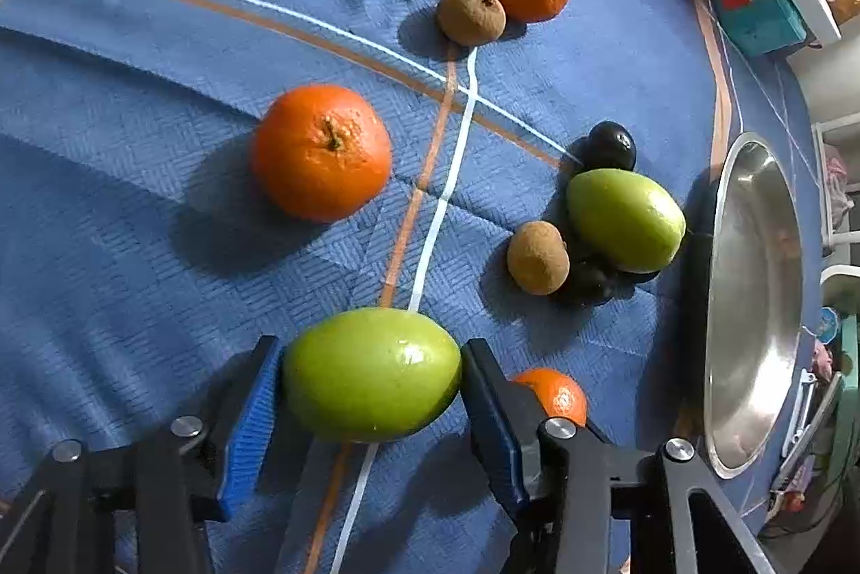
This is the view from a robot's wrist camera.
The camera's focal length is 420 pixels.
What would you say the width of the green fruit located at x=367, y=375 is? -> ~1.8 inches
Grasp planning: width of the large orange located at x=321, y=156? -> ~1.4 inches
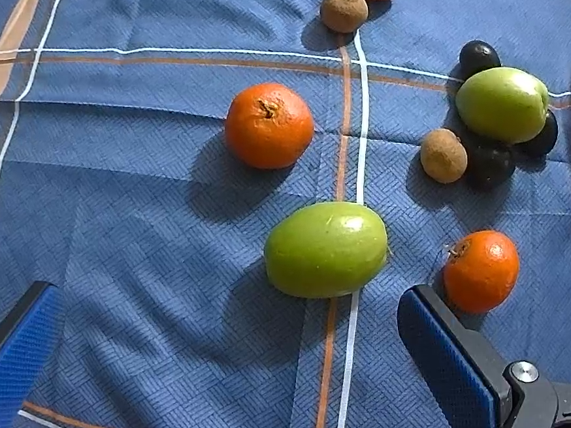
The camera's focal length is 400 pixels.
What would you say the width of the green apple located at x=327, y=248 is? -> ~1.9 inches
